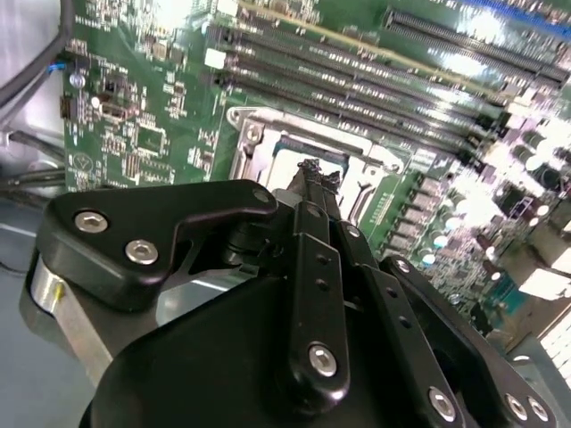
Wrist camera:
Prompt: Given the spot at pixel (268, 115) and the spot at pixel (448, 313), return the one closer to the camera.
Response: the spot at pixel (448, 313)

Prompt: Given the spot at pixel (516, 271) and the spot at pixel (28, 347), return the one closer to the camera.
Response: the spot at pixel (28, 347)

Prompt: Give me the depth of the spot at pixel (149, 105). In metres, please. Roughly is fine.
Response: 0.20 m

Prompt: How far into the scene is the spot at pixel (517, 185), counting from the camera? In metres, please. Roughly is fine.
Response: 0.20 m

Prompt: what depth is the spot at pixel (17, 66) at
In metres, please. Roughly is fine.
Response: 0.20 m

Prompt: What's the distance between the spot at pixel (28, 347) and the spot at pixel (268, 115)? In metres, please. Roughly is fine.
Response: 0.17 m

Prompt: How far do you reckon the spot at pixel (517, 185) is from the spot at pixel (149, 105)? In metres, please. Roughly is fine.
Response: 0.21 m

